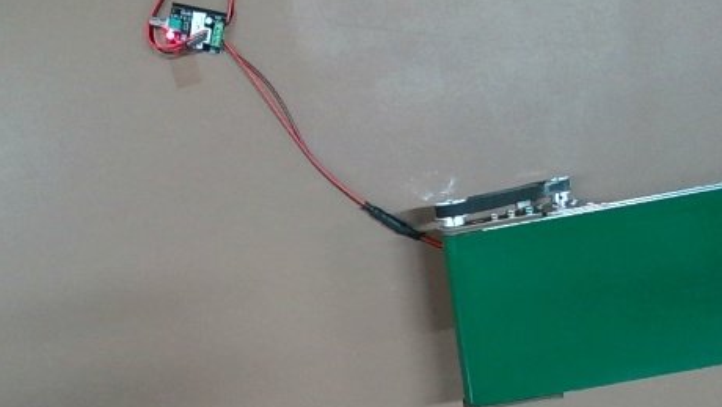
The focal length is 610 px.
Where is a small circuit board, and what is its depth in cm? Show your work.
Location: (189, 21)
Edge pixels: (169, 23), (223, 34)
Size in pixels = √((223 - 169)² + (34 - 23)²) = 55 px
True size ≈ 4.8 cm
Distance = focal length × true size / size in pixels = 610 × 4.8 / 55 = 53.2 cm
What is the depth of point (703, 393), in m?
0.580
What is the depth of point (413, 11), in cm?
53.2
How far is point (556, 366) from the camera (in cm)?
50.3
